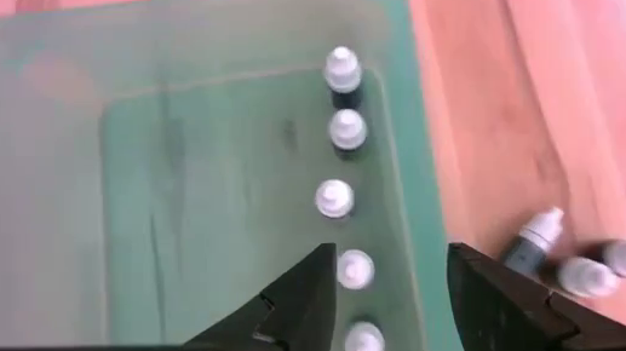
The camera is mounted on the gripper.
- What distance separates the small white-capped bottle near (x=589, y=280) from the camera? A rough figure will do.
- Estimated at 175 millimetres.
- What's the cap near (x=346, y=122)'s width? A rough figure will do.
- Around 17 millimetres, I'd say.
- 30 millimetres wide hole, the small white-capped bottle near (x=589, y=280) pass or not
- Yes
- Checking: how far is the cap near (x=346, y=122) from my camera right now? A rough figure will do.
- The cap near (x=346, y=122) sits about 185 millimetres away.
